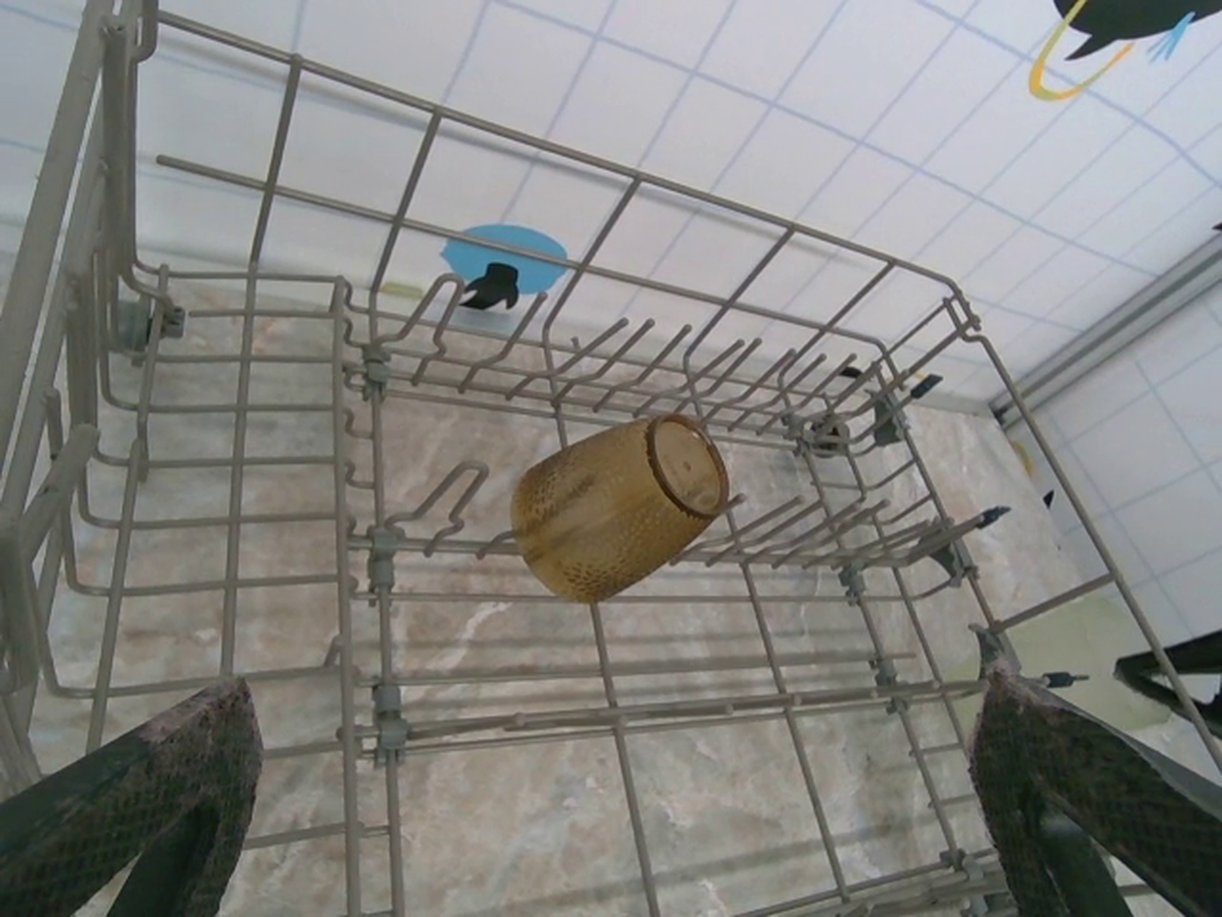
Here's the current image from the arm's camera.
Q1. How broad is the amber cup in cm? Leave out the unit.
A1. 6.4

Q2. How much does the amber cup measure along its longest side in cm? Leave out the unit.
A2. 9.7

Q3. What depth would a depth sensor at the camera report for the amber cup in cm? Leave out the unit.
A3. 31.0

